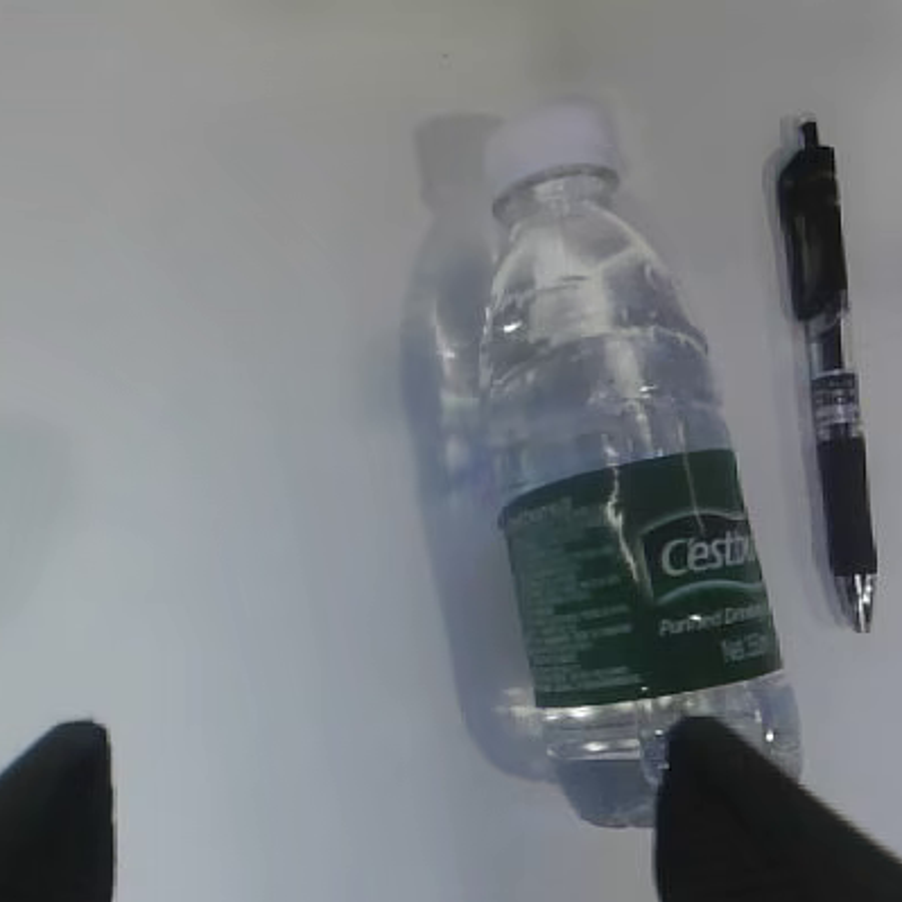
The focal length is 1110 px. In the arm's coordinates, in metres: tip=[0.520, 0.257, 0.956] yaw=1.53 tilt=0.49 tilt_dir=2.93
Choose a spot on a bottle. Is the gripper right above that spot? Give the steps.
Bottle: at (643, 604)
Going straight down, the gripper lands at: (316, 699)
Gap right in the picture ≈ 0.072 m
Gap up in the picture ≈ 0.025 m
Picture right, in the arm's axes = (cos(yaw), sin(yaw)) = (cos(1.53), sin(1.53)) = (0.041, 0.999)
Picture up, in the arm's axes = (-sin(yaw), cos(yaw)) = (-0.999, 0.041)
Move = gap right × picture right + gap up × picture up = 0.072 × (0.041, 0.999) + 0.025 × (-0.999, 0.041) = (-0.022, 0.073) m
New position = tip + move = (0.520, 0.257) + (-0.022, 0.073) = (0.498, 0.330) m
Distance to move = √((-0.022)² + 0.073²) = 0.076 m
Lined up (within 0.02 m)? 0.076 ≥ 0.02, so no
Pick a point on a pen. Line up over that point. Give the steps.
Pen: at (808, 193)
Going straight down, the gripper lands at: (316, 699)
Gap right in the picture ≈ 0.139 m
Gap up in the picture ≈ 0.145 m
Picture right, in the arm's axes = (cos(yaw), sin(yaw)) = (cos(1.53), sin(1.53)) = (0.041, 0.999)
Picture up, in the arm's axes = (-sin(yaw), cos(yaw)) = (-0.999, 0.041)
Move = gap right × picture right + gap up × picture up = 0.139 × (0.041, 0.999) + 0.145 × (-0.999, 0.041) = (-0.139, 0.145) m
New position = tip + move = (0.520, 0.257) + (-0.139, 0.145) = (0.381, 0.402) m
Distance to move = √((-0.139)² + 0.145²) = 0.201 m
Lined up before moving (within 0.02 m)? 0.201 ≥ 0.02, so no
